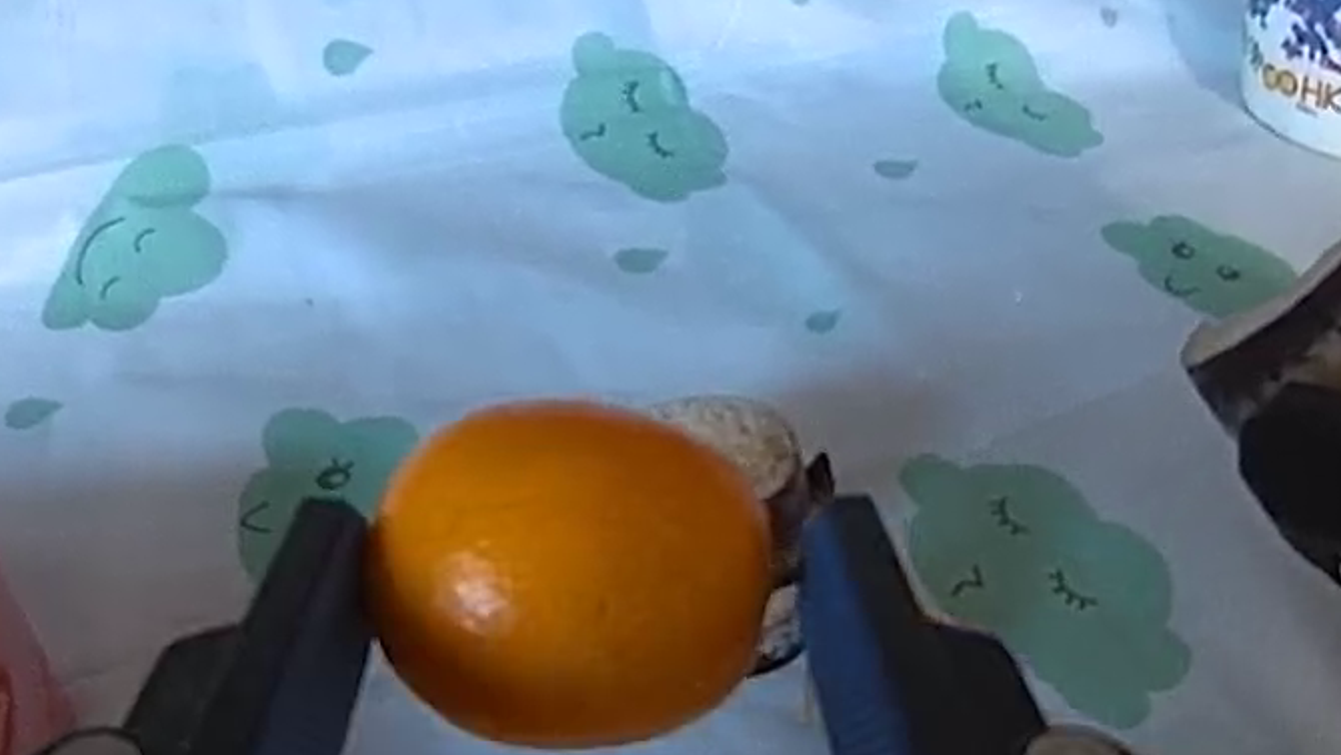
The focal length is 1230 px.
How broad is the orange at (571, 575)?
4.0 centimeters

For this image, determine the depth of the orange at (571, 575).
10.4 centimeters

